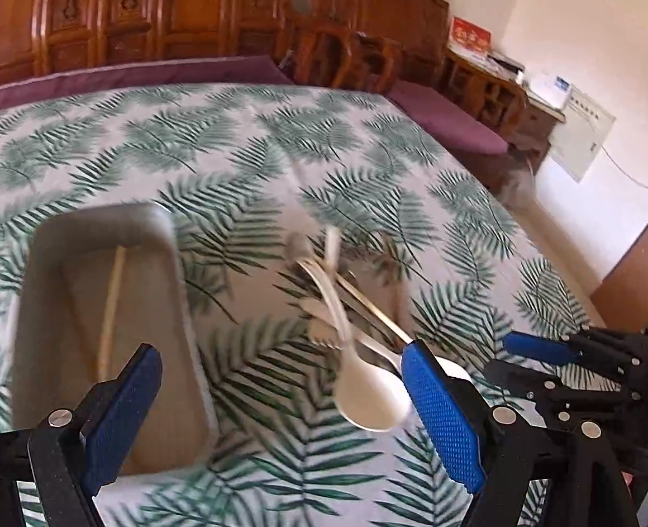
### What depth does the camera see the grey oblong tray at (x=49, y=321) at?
20 centimeters.

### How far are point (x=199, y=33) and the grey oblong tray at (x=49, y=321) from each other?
118 centimeters.

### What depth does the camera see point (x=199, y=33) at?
97 centimeters.

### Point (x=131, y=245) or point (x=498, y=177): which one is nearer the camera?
Point (x=131, y=245).

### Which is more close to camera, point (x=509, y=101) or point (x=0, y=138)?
Point (x=0, y=138).

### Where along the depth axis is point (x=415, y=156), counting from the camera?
56 centimeters.

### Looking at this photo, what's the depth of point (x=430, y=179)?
52 centimeters.

